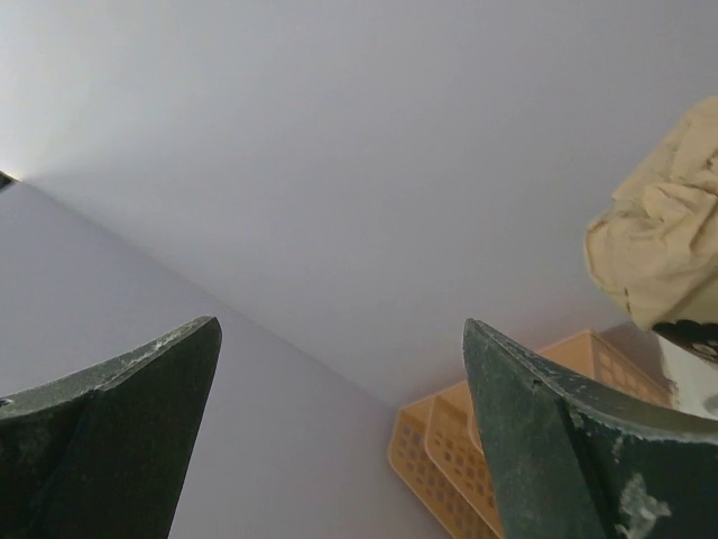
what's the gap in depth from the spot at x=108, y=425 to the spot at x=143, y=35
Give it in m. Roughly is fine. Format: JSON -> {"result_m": 0.33}
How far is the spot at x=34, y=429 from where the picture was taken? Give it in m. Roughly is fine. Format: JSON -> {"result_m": 0.06}
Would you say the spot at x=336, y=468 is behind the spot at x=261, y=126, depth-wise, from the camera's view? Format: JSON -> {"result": true}
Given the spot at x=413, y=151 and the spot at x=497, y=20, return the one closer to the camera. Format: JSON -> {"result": "spot at x=497, y=20"}
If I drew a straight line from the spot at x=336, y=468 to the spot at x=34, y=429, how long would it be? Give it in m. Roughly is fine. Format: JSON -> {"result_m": 0.59}
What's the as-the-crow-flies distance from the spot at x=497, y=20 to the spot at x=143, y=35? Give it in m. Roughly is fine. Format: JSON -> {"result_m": 0.32}
